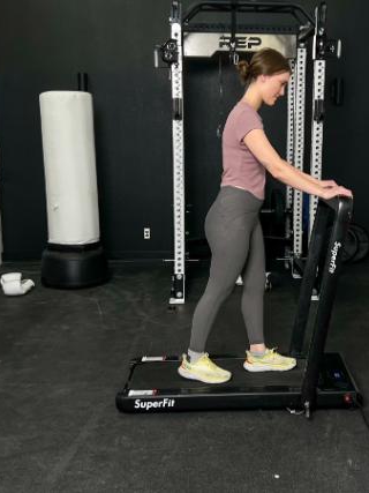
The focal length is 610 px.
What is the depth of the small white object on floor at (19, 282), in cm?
447.7
